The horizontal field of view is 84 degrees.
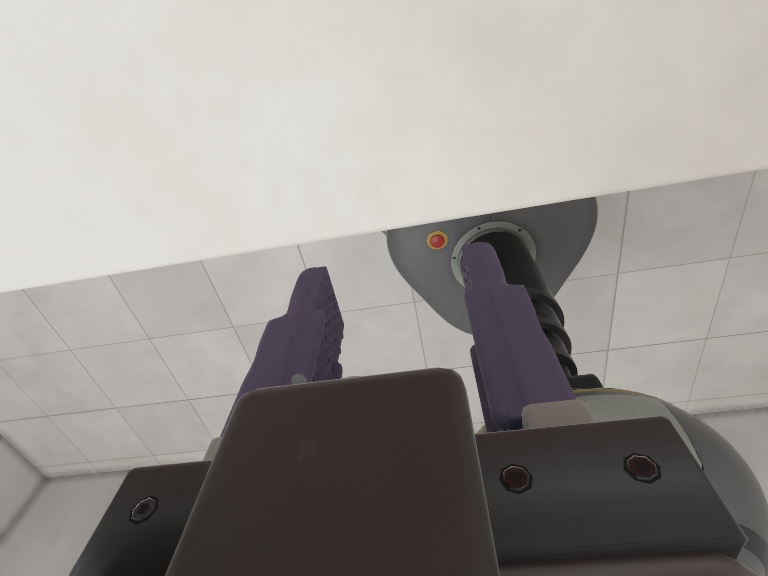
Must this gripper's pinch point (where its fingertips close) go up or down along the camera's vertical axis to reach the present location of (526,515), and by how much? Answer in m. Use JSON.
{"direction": "down", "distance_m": 0.032}

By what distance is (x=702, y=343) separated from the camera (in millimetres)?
1471

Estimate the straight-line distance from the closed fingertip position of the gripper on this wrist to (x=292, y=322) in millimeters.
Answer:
47

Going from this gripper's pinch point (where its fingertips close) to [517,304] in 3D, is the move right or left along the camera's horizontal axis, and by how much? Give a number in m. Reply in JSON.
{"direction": "right", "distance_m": 0.030}

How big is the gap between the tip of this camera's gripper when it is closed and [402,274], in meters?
0.890

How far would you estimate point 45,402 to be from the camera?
1730 mm

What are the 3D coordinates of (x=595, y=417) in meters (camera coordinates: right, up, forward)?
(0.205, -0.126, 0.413)

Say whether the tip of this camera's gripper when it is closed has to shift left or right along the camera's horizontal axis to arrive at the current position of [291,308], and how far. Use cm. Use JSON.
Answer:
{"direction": "left", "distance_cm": 3.5}

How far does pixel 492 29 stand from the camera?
32.9 cm

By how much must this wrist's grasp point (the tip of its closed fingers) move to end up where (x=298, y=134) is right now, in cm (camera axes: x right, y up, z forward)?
(-8.1, 13.6, 21.9)

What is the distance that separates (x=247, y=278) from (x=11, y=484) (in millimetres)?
1573

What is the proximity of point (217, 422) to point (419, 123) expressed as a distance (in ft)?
5.670

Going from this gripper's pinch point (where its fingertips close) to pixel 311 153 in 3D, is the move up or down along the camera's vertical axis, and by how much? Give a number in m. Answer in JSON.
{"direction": "up", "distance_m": 0.122}

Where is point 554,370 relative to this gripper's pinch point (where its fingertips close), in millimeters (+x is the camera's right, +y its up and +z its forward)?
(31, -18, -66)

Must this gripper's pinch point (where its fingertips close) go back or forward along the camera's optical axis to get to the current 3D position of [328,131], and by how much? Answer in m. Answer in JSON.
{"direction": "forward", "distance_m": 0.217}

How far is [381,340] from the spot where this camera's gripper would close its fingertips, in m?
1.356

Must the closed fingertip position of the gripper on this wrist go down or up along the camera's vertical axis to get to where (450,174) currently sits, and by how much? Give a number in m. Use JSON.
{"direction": "up", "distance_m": 0.105}

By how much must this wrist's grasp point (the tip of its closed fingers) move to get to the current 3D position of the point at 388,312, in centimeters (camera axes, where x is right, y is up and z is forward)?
(0.9, -8.3, 127.4)

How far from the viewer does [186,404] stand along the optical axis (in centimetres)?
171.5

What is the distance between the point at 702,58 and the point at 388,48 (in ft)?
0.816
